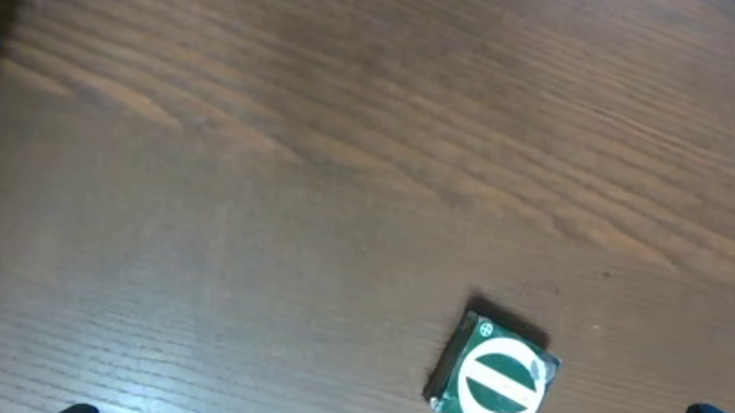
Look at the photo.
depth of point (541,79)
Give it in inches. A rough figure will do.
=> 16 in
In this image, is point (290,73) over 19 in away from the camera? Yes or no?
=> No
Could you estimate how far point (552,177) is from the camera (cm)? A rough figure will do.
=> 39 cm
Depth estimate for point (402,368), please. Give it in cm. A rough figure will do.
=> 36 cm
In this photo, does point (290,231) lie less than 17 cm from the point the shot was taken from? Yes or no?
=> No
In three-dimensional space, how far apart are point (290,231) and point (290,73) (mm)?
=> 96 mm
